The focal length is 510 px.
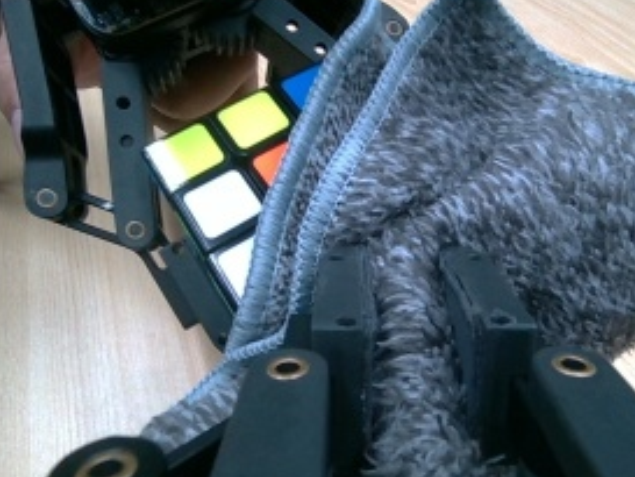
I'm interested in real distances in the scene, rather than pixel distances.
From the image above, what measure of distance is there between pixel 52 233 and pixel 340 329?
9.76 inches

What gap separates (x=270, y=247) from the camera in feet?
0.322

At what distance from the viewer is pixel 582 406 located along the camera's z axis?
0.059m

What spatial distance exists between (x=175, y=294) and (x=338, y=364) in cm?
8.0

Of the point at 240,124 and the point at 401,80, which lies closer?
the point at 401,80

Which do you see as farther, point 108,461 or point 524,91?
point 524,91

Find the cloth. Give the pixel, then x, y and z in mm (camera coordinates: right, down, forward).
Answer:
(566, 189), at (48, -10, 95)

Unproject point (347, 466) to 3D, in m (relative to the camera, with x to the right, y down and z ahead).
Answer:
(0.005, 0.034, 0.075)

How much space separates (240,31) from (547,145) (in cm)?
9.7

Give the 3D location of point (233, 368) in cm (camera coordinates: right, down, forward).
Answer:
(-1.5, 2.4, 9.3)

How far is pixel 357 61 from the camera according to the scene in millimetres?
113

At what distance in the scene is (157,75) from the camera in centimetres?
14.4

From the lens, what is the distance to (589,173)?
0.307ft

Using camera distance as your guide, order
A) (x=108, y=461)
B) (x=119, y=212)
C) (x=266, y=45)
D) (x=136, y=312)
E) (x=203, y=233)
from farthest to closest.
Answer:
(x=136, y=312)
(x=266, y=45)
(x=119, y=212)
(x=203, y=233)
(x=108, y=461)

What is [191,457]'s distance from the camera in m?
0.068

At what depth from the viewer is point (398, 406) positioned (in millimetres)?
80

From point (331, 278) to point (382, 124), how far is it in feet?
0.122

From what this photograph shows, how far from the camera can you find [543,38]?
1.370ft
